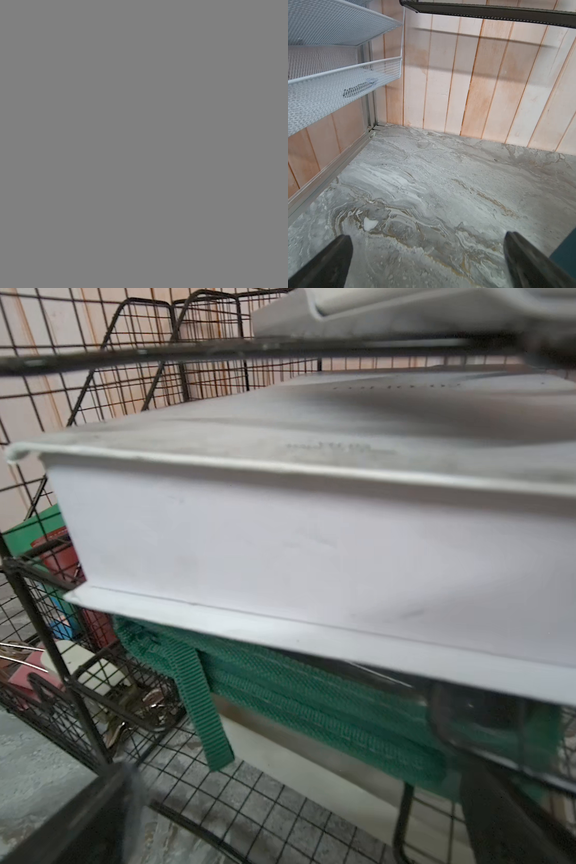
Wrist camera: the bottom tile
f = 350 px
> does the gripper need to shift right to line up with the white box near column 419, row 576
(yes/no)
yes
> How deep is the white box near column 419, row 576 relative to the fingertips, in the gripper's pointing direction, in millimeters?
around 6 millimeters
